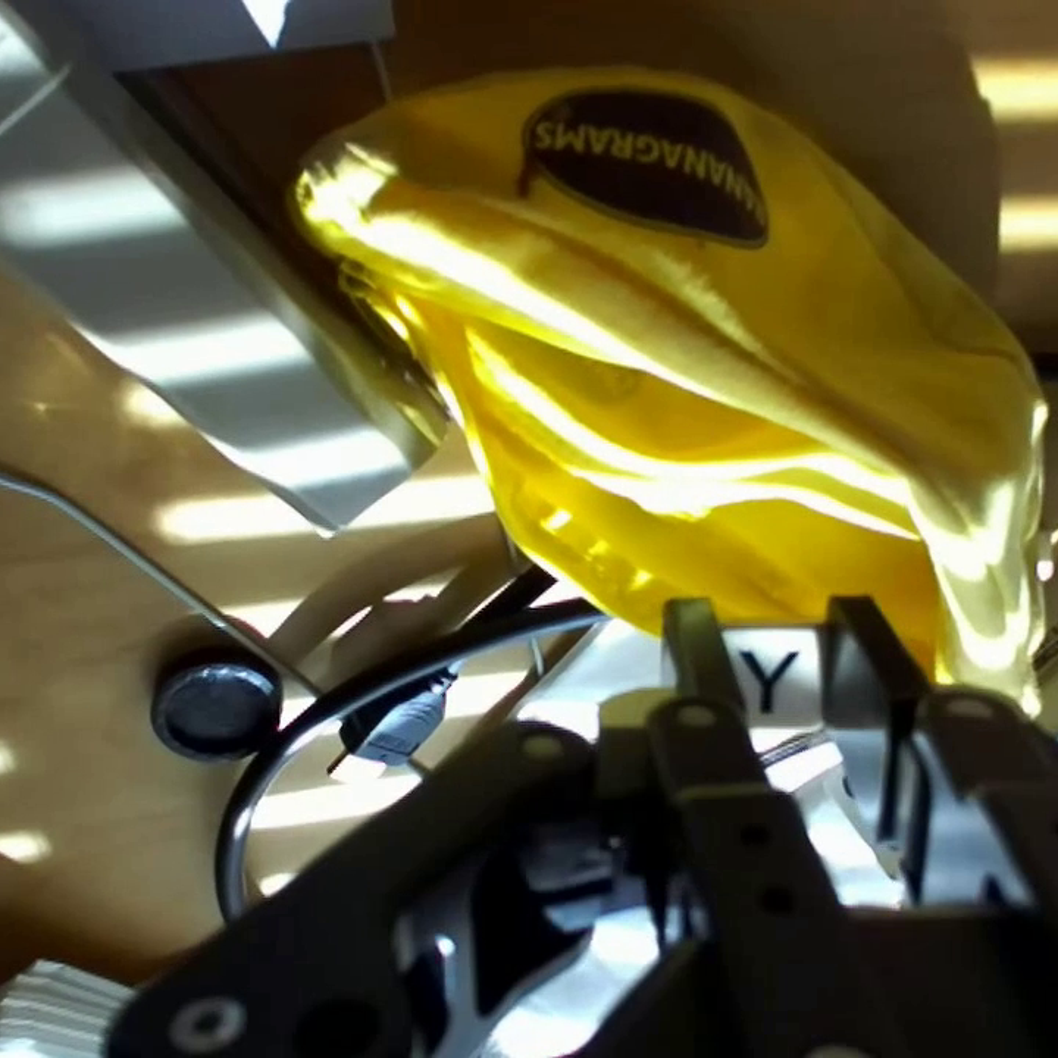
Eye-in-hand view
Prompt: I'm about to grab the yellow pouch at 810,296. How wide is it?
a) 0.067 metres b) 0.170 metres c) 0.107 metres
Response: c) 0.107 metres

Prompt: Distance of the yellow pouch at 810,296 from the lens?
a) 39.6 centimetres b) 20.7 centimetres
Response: b) 20.7 centimetres

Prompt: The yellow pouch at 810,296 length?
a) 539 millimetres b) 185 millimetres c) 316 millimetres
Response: b) 185 millimetres

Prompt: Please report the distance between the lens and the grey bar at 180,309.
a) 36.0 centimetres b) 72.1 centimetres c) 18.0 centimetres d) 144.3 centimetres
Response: c) 18.0 centimetres

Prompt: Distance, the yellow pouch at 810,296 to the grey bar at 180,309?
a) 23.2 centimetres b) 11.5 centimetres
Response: b) 11.5 centimetres

